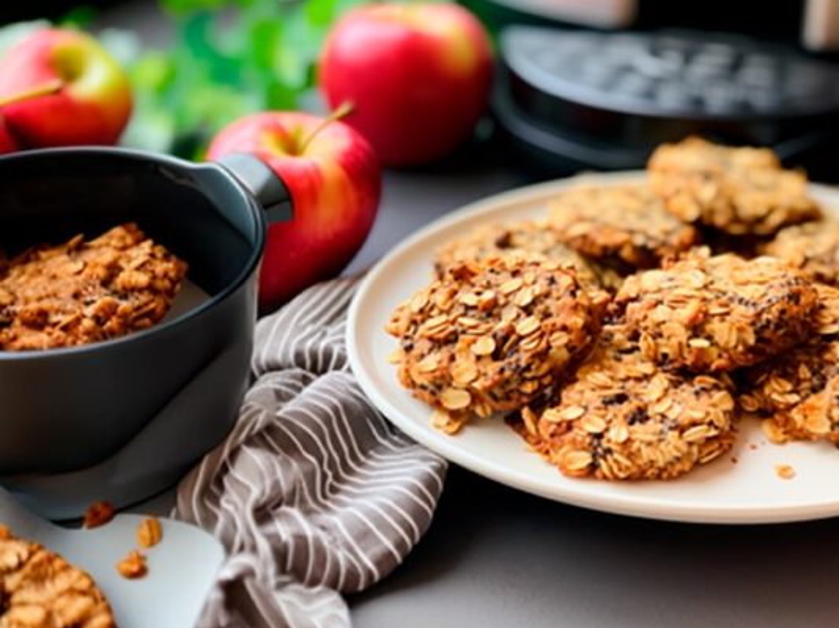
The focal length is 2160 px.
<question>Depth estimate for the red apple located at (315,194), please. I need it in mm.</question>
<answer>Maybe 852 millimeters.</answer>
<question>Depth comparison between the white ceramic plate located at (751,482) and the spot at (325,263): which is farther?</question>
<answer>I think the spot at (325,263).</answer>
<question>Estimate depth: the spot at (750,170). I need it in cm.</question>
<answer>86.7 centimeters.</answer>
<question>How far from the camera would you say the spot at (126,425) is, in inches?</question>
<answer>Maybe 27.8 inches.</answer>
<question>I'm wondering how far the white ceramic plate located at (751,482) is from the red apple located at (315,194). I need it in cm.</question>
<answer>approx 22.5 centimeters</answer>
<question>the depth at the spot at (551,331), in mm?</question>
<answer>Its depth is about 744 millimeters.</answer>
